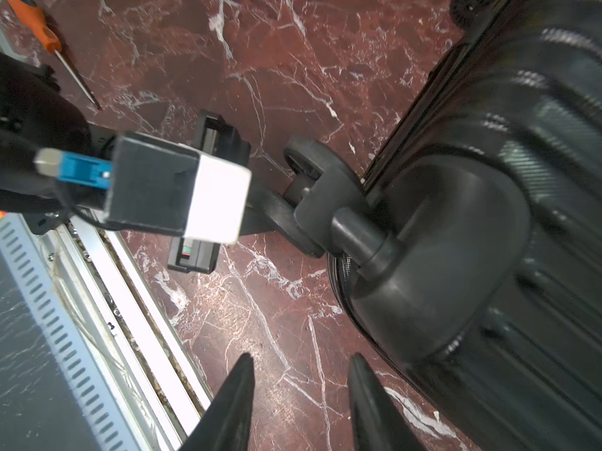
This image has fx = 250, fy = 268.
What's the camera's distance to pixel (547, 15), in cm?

~10.0 centimeters

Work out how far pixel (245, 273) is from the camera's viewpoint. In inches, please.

~12.1 inches

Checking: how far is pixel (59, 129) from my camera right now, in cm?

~12.7 centimeters

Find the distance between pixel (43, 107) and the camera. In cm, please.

~11.8 centimeters

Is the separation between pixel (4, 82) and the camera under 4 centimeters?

no

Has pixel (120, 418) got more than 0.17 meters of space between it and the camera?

yes

